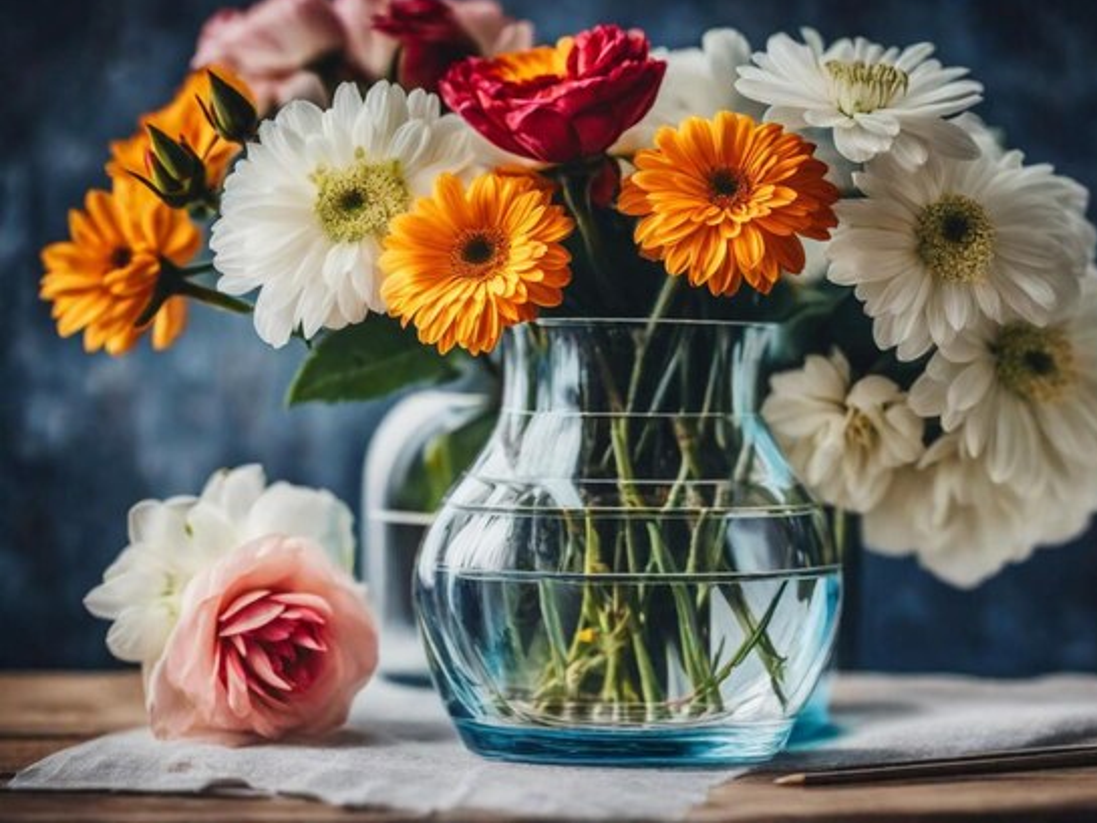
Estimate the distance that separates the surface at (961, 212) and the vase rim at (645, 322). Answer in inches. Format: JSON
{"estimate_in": 5}
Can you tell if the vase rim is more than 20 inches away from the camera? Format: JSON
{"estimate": true}
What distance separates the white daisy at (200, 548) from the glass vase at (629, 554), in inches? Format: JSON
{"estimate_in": 8}
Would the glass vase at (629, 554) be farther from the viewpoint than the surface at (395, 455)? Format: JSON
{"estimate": false}
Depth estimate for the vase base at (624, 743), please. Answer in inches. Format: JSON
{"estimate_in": 38}
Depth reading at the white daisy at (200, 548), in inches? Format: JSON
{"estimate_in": 41}
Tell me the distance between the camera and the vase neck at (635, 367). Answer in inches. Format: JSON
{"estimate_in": 39}
